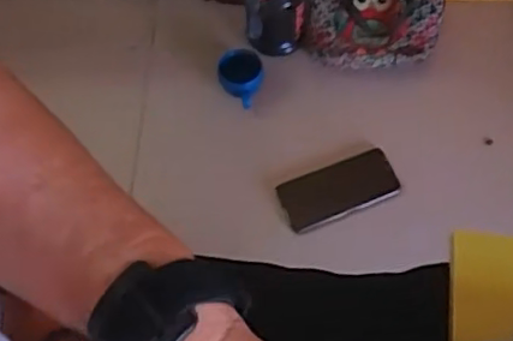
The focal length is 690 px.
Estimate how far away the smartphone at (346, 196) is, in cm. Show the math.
Opposite edges: (284, 212), (392, 167)
Real span across the view ≈ 16.0 cm
Span in pixels = √((392 - 284)² + (212 - 167)²) = 117 px
Distance from the camera = focal length × real span / span in pixels = 690 × 16.0 / 117 = 94.4 cm
